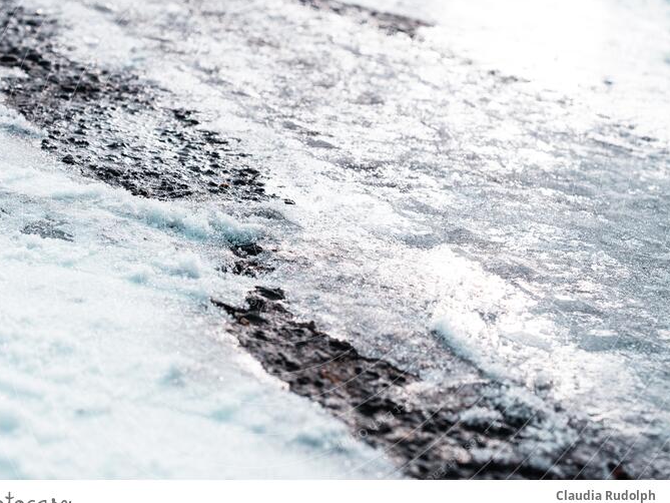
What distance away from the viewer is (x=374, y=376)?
2414 millimetres

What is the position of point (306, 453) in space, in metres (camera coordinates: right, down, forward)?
(-0.08, 0.55, 2.17)

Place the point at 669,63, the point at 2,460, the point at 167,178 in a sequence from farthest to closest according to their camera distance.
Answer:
the point at 669,63
the point at 167,178
the point at 2,460

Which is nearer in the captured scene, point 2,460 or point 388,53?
point 2,460

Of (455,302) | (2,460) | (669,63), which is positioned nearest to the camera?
(2,460)

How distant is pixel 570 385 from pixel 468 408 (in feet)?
1.18

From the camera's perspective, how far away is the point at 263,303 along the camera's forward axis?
8.77 ft

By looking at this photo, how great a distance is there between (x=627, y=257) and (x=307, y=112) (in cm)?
177

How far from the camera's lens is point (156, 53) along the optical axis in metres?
4.62

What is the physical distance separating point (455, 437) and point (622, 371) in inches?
25.9

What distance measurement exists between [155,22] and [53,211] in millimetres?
2427

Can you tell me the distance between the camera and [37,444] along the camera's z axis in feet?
6.84

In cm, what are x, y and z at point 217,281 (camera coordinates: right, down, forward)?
(-41, 10, 275)

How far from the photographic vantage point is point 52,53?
443cm

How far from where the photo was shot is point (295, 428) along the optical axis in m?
2.23

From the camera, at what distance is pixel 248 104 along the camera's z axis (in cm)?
413

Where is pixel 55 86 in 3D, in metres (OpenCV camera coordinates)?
(-1.46, -0.86, 4.06)

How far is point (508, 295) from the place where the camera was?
2.84 m

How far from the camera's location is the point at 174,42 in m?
4.78

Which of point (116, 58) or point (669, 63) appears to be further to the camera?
point (669, 63)

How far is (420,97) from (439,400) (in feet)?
7.97

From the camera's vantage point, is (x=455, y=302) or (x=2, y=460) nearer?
(x=2, y=460)

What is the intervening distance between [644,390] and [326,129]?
2.07 m
